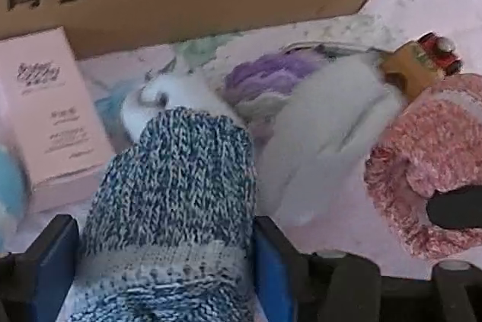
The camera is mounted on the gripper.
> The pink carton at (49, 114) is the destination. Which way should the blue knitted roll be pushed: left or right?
Left
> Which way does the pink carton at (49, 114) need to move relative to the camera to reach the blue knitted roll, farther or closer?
Closer
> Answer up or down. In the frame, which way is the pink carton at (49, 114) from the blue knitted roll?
Up
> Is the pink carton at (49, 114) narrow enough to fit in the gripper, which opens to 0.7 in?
No
